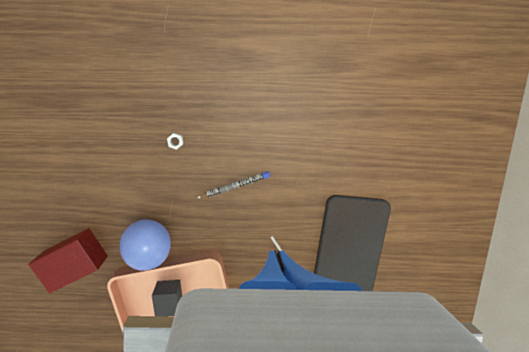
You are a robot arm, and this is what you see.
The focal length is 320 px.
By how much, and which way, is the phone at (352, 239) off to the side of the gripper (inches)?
5.1 in to the right

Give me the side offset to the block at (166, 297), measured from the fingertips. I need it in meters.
0.095 m to the left

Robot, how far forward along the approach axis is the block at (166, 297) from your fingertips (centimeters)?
20.7 cm

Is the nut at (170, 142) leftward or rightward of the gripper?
left

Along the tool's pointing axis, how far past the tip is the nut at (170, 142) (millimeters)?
229 mm

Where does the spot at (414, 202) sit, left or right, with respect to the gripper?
right

